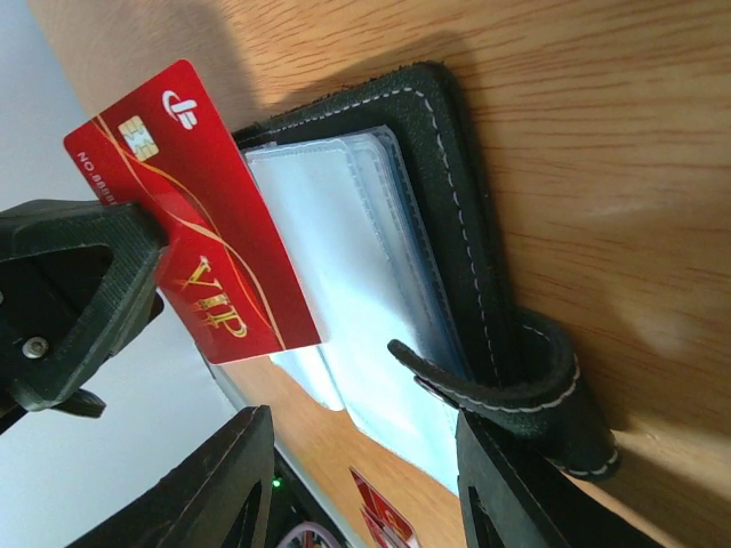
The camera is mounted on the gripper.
> How much more distant than point (361,338) is point (40,289)?
a) 42 mm b) 91 mm
a)
> Determine whether point (238,96) is located at a distance greater than 70 mm from the camera.
a) Yes b) No
a)
> Give the depth of point (163,199) relative to the camera.
a) 219 mm b) 373 mm c) 635 mm d) 129 mm
d)
> How far away does point (233,187) sit from the point where this was shot?
a) 481 mm b) 241 mm c) 121 mm
c)
